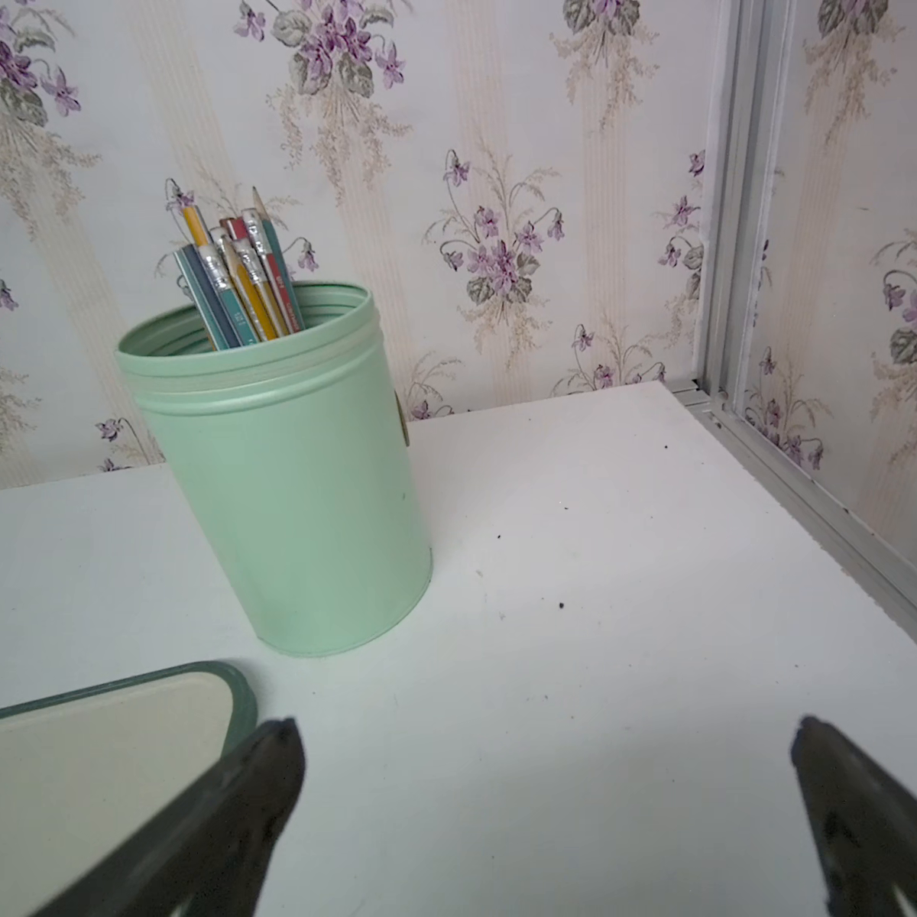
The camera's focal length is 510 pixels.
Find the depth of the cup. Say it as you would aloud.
Nine inches.
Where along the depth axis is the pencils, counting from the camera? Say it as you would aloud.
Nine inches.
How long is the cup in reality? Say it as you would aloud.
Six inches.
